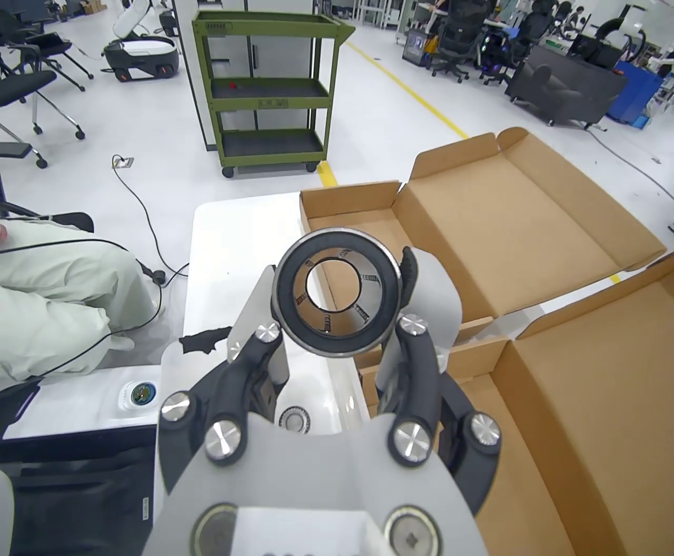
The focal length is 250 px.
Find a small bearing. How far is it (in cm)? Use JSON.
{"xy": [294, 420], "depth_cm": 30.2}
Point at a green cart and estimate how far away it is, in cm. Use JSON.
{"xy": [266, 90], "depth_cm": 128.9}
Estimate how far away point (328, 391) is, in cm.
33.0
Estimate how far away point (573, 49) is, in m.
1.92
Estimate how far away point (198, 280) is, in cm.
42.2
